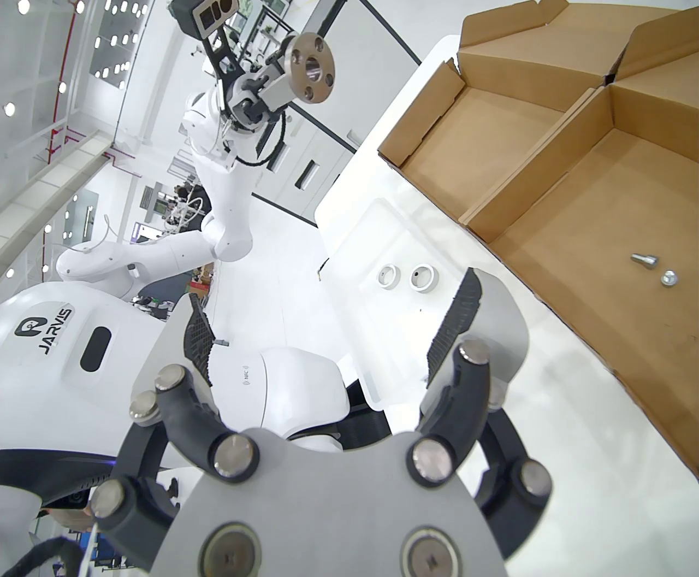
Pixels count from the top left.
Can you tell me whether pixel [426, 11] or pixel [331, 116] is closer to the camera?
Pixel [331, 116].

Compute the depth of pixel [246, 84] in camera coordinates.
28.6 centimeters.

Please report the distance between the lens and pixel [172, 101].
460.5 centimeters.

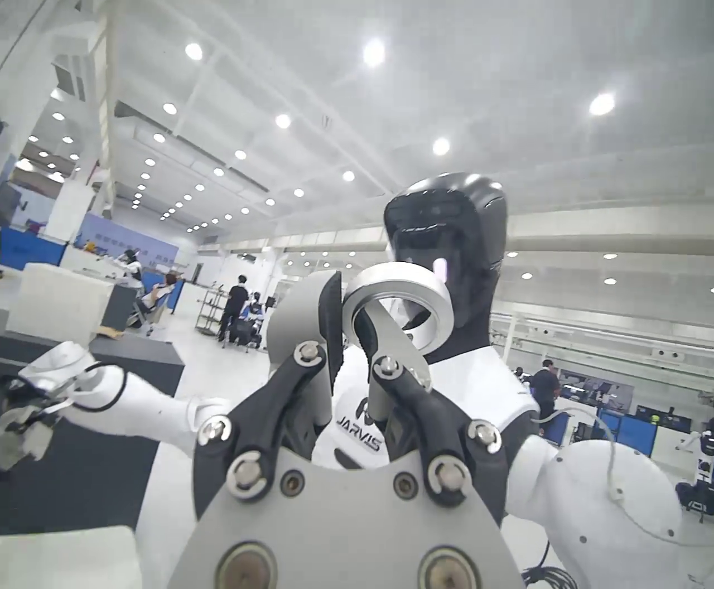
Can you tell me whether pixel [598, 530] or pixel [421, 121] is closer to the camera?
Pixel [598, 530].

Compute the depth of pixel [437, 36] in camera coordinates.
293.4 centimeters.

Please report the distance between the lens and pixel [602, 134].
337.5 centimeters.

